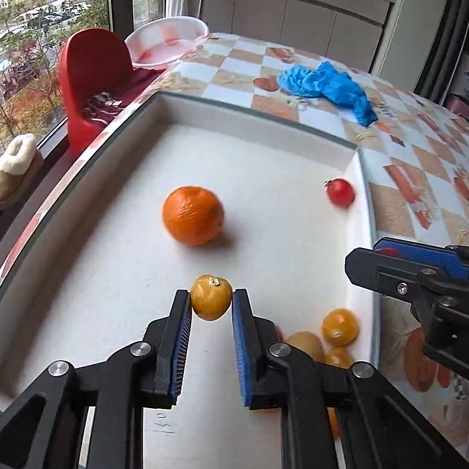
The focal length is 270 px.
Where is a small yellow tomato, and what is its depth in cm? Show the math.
Pixel: (211, 297)
Edge pixels: (204, 319), (215, 276)
Apparent size = sqrt((215 - 204)**2 + (319 - 276)**2) = 44 px
Real size ~ 2.0 cm
Distance from the camera = focal length * real size / apparent size = 270 * 2.0 / 44 = 12.3 cm
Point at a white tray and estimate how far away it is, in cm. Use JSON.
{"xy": [255, 118], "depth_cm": 24.1}
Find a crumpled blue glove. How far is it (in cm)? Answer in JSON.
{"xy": [327, 89], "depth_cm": 33.9}
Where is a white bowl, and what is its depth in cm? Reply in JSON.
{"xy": [167, 41], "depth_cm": 106.8}
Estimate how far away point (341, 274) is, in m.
0.18
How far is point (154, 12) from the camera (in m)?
1.22
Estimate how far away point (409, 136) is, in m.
0.33
